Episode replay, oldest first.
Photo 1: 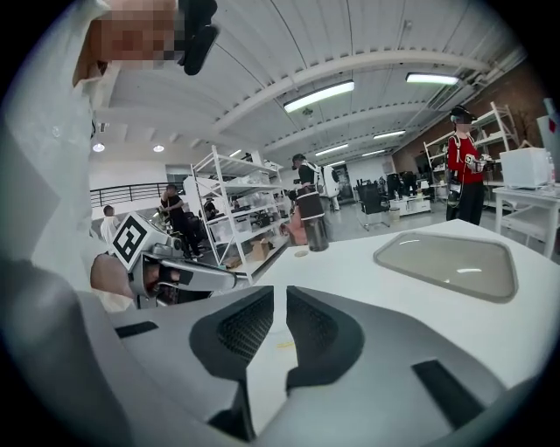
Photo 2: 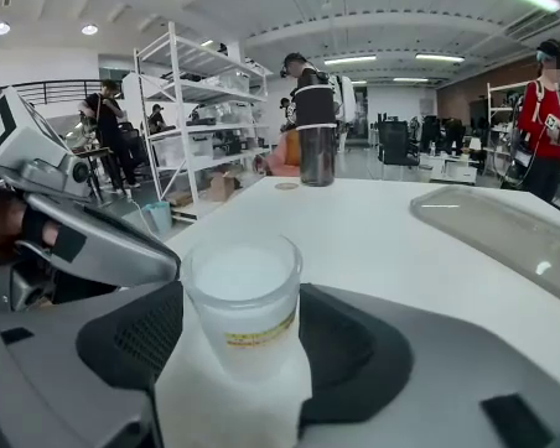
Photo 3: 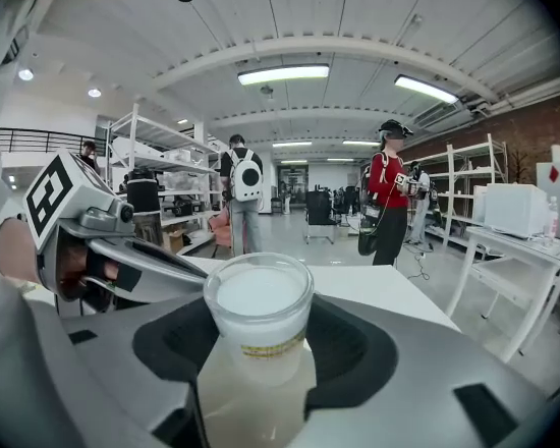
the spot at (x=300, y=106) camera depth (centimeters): 296.9
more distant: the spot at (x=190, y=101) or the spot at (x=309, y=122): spot at (x=309, y=122)
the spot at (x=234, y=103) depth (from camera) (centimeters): 267.7
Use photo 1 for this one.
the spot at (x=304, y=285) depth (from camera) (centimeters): 32.0
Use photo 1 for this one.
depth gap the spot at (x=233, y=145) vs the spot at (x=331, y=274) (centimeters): 244.2
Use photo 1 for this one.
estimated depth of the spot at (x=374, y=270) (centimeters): 28.0
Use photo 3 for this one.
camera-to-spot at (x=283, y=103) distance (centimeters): 283.1
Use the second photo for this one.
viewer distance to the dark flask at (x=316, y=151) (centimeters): 40.3
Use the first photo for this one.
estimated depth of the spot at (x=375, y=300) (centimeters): 19.7
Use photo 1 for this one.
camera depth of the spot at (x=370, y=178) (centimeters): 459.1
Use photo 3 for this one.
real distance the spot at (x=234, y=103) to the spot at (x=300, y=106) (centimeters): 147.4
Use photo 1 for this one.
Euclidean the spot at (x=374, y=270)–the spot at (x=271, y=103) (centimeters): 299.6
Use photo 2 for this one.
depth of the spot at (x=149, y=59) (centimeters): 114.6
